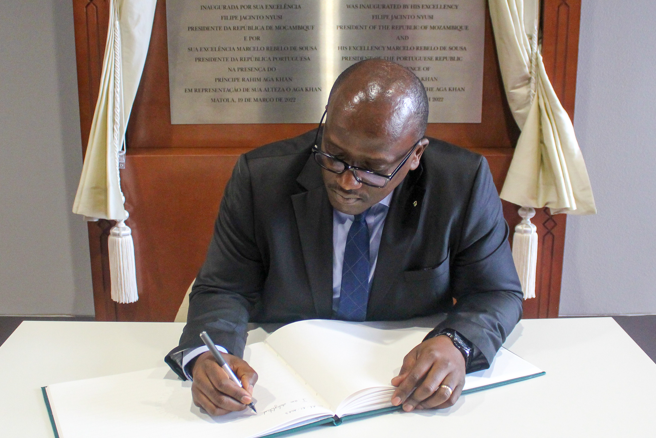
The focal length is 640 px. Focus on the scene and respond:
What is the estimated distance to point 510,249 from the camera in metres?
1.79

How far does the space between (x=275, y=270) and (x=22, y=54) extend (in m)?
1.58

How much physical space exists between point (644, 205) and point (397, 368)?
186 centimetres

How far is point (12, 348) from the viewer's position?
144 cm

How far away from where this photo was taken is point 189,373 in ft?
4.23

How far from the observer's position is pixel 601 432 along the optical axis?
115 centimetres

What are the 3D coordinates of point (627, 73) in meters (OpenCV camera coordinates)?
(1.19, -0.58, 2.56)

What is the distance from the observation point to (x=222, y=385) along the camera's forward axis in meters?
1.16

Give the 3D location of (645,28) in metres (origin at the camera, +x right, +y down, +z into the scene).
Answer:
(1.24, -0.74, 2.53)

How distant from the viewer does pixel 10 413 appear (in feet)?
3.89

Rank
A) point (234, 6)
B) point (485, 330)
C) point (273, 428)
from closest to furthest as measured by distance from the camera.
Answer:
1. point (273, 428)
2. point (485, 330)
3. point (234, 6)

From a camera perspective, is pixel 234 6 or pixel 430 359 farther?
pixel 234 6

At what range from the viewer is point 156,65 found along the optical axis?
241 centimetres

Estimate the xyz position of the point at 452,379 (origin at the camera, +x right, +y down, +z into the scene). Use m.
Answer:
(0.24, 0.30, 1.23)

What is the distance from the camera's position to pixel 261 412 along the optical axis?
3.83 feet

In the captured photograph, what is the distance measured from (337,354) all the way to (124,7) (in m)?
1.54

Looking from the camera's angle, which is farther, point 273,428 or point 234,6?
point 234,6

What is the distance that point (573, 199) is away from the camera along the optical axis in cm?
234

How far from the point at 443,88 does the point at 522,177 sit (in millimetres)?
449

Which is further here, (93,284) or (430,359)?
(93,284)

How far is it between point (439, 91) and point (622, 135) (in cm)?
80

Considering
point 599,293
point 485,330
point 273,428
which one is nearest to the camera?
point 273,428

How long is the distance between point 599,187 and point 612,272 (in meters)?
0.39
